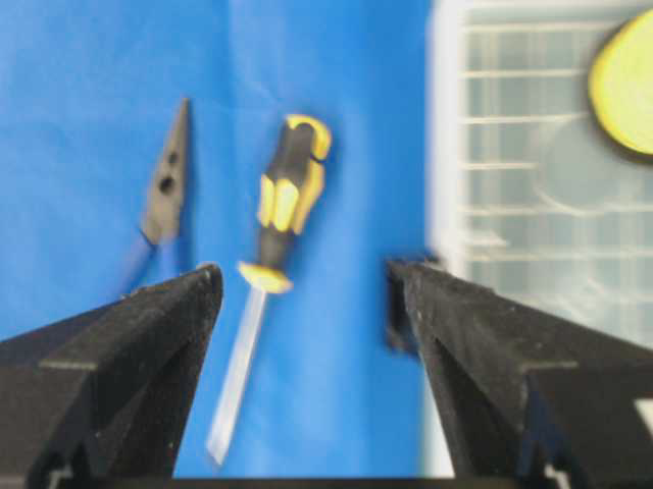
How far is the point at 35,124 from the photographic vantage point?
351mm

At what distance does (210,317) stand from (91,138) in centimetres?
23.9

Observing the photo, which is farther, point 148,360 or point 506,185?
point 506,185

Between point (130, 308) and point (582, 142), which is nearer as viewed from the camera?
point (130, 308)

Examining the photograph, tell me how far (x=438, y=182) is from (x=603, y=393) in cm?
26.8

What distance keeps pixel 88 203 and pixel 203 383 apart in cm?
11.3

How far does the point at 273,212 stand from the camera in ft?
1.040

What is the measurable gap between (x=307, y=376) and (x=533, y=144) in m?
0.167

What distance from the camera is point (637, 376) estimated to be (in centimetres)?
8.4

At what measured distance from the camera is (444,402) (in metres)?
0.128

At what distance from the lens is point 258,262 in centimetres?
32.5

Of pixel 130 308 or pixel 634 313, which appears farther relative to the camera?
pixel 634 313

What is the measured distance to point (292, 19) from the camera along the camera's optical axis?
0.345m

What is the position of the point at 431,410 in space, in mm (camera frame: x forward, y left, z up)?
(339, -56, -80)

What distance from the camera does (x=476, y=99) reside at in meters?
0.342

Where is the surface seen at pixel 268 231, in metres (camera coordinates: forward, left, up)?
(0.319, 0.026, 0.011)

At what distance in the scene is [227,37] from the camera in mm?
347

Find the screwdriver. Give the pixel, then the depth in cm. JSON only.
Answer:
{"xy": [274, 228], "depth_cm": 31.8}
